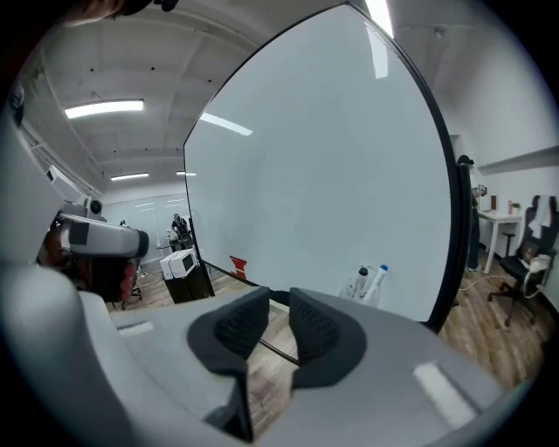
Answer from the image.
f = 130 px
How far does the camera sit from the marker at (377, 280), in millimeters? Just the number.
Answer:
214
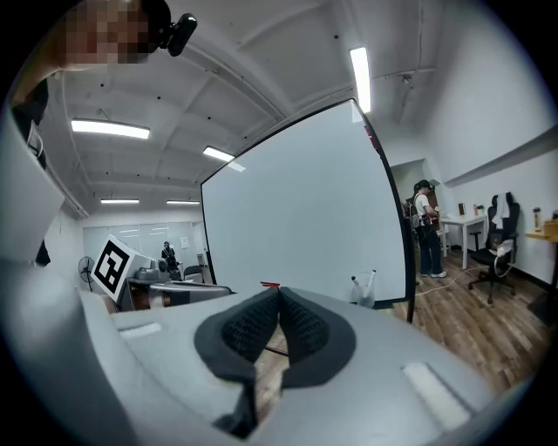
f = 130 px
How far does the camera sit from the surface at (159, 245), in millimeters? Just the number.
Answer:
3696
